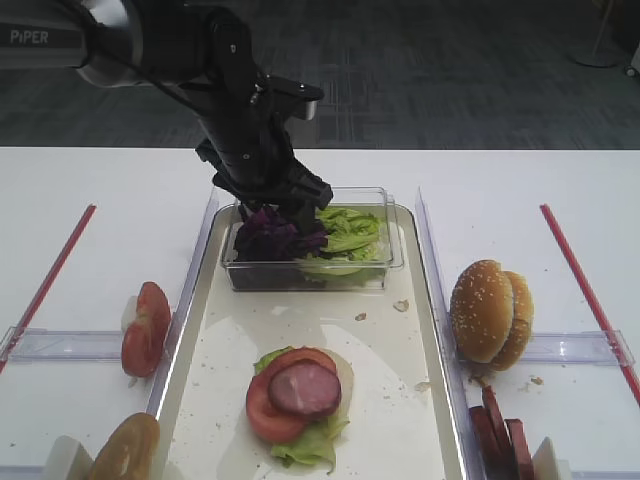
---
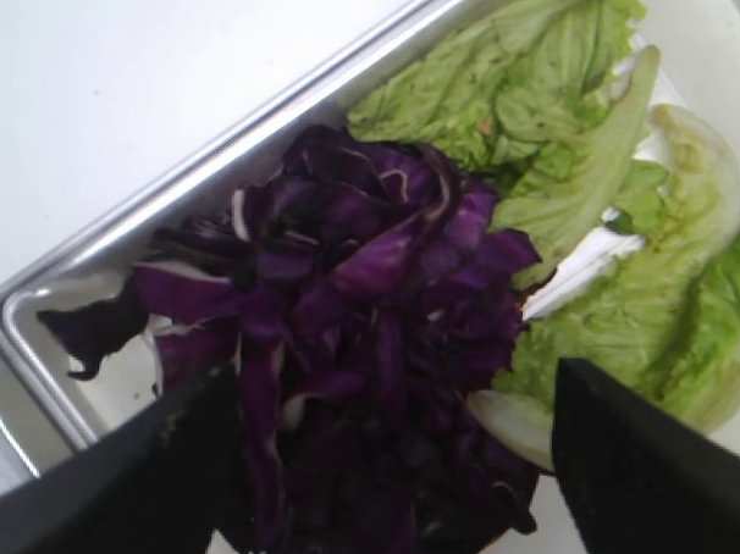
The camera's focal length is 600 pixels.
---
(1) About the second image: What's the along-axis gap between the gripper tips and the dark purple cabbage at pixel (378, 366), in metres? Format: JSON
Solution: {"value_m": 0.038}
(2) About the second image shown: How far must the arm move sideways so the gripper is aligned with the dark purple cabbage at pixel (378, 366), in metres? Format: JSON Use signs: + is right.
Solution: {"right_m": -0.004}
